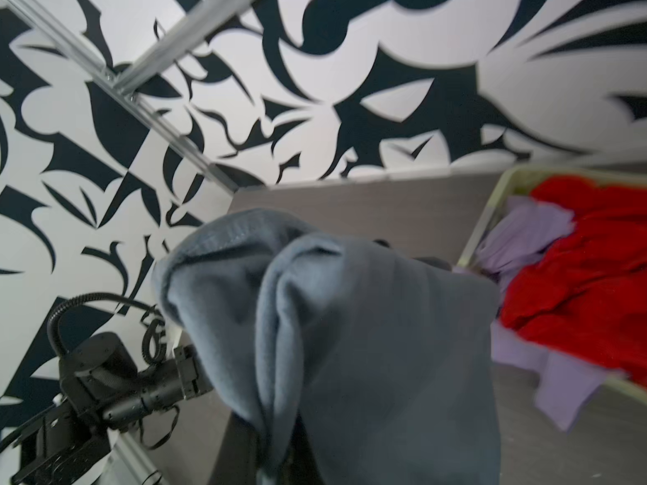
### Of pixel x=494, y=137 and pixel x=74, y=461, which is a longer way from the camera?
Pixel x=494, y=137

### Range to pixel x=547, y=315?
12.0 inches

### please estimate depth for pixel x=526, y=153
20.4 inches

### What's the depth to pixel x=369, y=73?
18.5 inches

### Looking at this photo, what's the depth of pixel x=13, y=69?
18.8 inches

